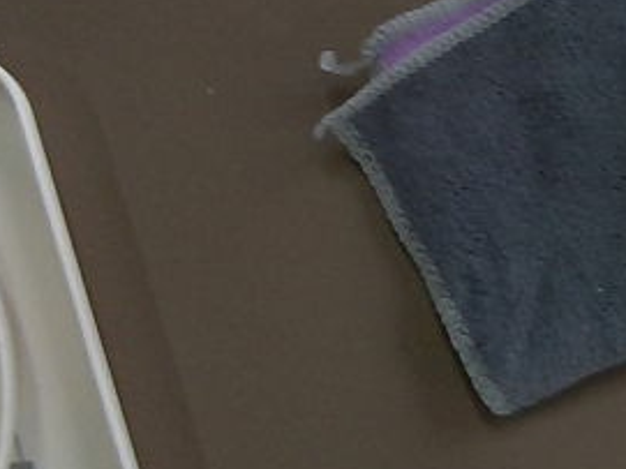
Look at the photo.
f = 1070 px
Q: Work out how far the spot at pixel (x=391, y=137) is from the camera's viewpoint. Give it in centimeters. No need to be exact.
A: Around 33 centimeters
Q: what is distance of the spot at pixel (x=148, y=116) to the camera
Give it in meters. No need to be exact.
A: Around 0.37 meters
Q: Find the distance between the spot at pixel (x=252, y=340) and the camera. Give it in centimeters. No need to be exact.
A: Around 35 centimeters
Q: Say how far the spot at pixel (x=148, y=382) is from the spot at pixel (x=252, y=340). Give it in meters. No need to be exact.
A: Around 0.04 meters
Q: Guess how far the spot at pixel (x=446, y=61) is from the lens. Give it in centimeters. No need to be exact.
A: Around 33 centimeters
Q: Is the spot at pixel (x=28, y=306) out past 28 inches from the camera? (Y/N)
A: N
